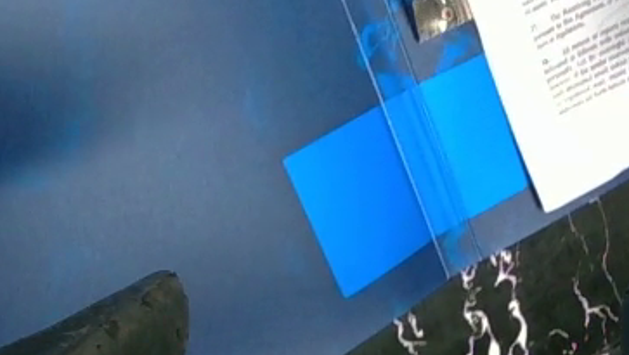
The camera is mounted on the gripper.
How far back from the lens is the point at (113, 71)? Answer: 290 millimeters
Depth-wise, which is further back, the point at (42, 291) or the point at (574, 182)? Answer: the point at (574, 182)
What is the Euclidean distance between the point at (113, 71) and the point at (434, 277)? Answer: 169 millimeters
For this image, determine the depth of the point at (439, 236). Answer: 351 millimeters
Say whether the point at (212, 213) is located less than 600 millimeters from the camera that shot this. Answer: yes
I want to know how far the point at (434, 277) is from the camera. Answer: 353 millimeters
Estimate the camera's range to the point at (186, 227). Answer: 311 millimeters
